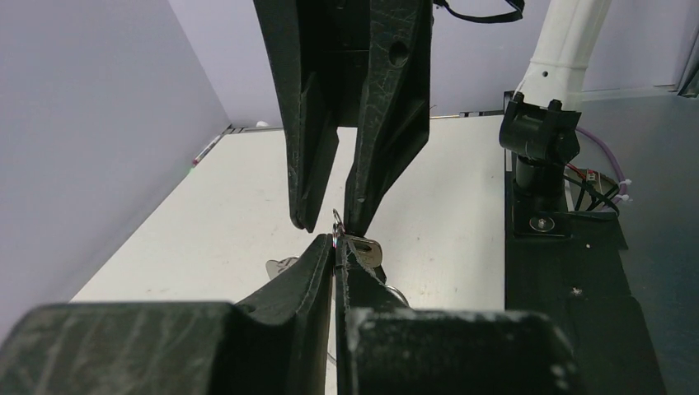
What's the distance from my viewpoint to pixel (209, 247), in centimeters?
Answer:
64.0
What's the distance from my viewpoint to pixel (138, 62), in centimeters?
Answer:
77.7
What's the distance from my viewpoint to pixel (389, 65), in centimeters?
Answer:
14.6
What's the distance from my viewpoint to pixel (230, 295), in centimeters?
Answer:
54.1
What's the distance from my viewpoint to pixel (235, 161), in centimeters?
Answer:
85.3
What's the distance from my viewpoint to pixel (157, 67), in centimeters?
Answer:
82.1
